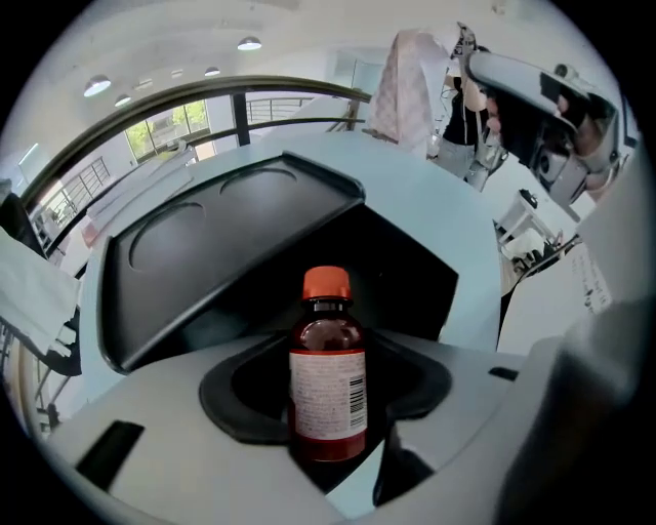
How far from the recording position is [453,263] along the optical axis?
0.692ft

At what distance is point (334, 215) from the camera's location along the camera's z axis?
12.6cm

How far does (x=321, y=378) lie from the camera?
67 millimetres

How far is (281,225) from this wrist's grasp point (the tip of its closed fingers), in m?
0.091

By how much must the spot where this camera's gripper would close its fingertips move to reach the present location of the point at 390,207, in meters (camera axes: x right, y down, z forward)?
(0.114, -0.152, 0.171)

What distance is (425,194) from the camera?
1.130 feet

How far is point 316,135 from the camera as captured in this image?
58.1 centimetres

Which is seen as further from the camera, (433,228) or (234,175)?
(433,228)

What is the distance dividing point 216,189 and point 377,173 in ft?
1.255

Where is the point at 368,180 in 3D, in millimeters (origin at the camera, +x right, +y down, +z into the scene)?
(99, -186, 342)

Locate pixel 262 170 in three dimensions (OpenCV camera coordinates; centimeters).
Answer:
(-7.9, -10.8, 16.7)

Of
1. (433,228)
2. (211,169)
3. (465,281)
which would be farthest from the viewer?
(211,169)

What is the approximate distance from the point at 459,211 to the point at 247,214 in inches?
18.39

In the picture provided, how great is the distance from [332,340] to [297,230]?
7.9cm

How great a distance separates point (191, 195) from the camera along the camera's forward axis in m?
0.132

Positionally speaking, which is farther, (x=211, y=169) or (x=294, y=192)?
(x=211, y=169)

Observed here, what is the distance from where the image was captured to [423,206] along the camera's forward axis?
303 mm

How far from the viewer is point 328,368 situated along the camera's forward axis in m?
0.067

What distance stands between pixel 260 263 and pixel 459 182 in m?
0.782

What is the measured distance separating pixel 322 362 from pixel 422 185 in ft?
1.622

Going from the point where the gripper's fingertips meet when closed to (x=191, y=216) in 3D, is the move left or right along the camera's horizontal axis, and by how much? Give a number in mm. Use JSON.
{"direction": "left", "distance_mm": 136}

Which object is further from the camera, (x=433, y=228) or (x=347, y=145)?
(x=347, y=145)

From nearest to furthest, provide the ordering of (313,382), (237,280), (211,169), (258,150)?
(313,382) < (237,280) < (211,169) < (258,150)

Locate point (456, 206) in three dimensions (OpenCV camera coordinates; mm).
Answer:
(350, -141, 336)

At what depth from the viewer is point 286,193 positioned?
0.141 m

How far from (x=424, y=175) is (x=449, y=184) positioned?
11.3cm

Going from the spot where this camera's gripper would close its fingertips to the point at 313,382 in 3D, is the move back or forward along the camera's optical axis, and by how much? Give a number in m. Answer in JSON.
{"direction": "back", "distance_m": 0.043}
